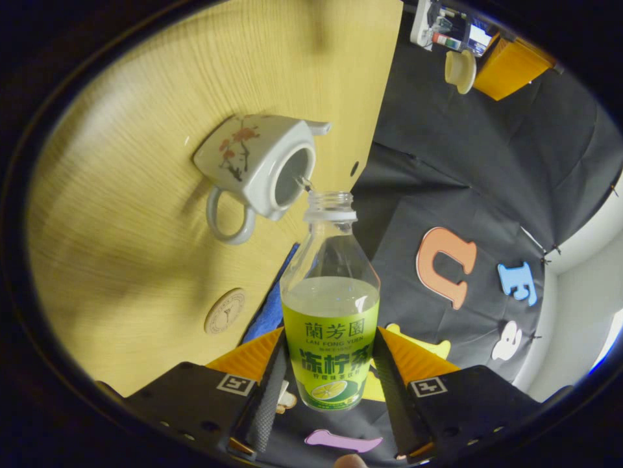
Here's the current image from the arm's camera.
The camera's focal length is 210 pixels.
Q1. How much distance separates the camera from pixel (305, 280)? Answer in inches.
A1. 4.2 inches

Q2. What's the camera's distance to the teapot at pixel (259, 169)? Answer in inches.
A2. 3.7 inches

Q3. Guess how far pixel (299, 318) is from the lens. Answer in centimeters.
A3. 10.2 centimeters

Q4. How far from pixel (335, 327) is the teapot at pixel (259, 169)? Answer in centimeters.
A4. 9.6 centimeters

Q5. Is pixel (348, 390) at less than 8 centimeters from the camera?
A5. no

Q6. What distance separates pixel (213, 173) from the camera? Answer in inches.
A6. 4.1 inches

